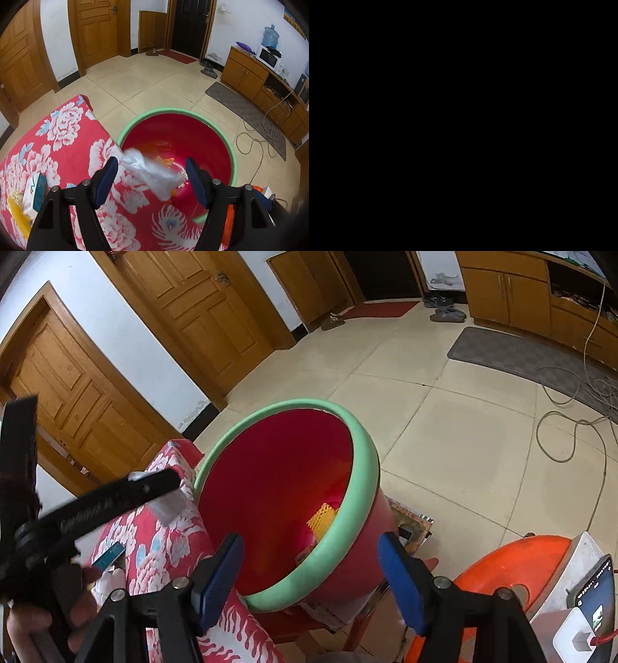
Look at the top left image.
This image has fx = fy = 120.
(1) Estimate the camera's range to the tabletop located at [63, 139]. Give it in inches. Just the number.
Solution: 7.6
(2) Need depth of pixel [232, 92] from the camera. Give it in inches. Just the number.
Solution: 52.1
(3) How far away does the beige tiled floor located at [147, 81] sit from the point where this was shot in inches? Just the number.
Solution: 51.4
